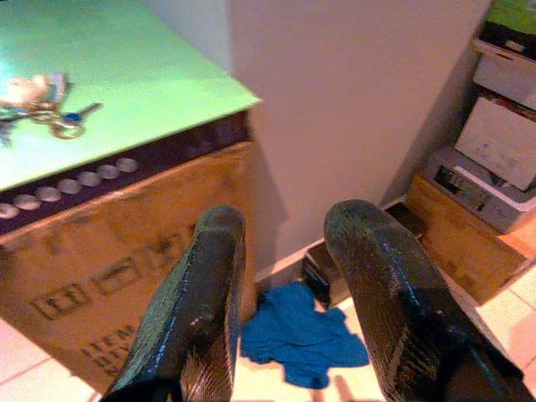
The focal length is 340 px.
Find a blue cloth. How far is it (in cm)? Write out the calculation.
Location: (310, 341)
Edge pixels: (258, 309), (344, 366)
Apparent size = sqrt((344 - 258)^2 + (366 - 309)^2) = 103 px
Real size: about 21.4 cm
Distance = focal length * real size / apparent size = 340 * 21.4 / 103 = 70.6 cm
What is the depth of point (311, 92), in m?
0.491
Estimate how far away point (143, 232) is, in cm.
38.7
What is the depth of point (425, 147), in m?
0.803
